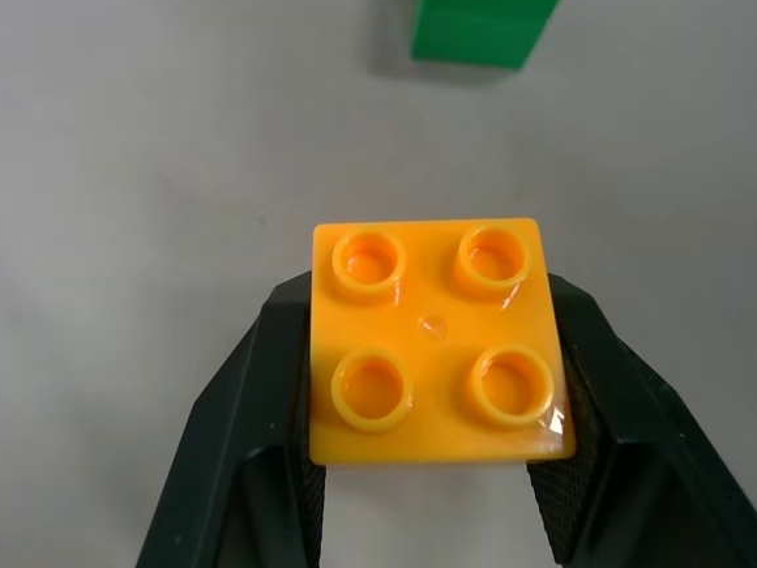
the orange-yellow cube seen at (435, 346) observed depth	2.8 inches
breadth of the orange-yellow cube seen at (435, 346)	1.4 inches
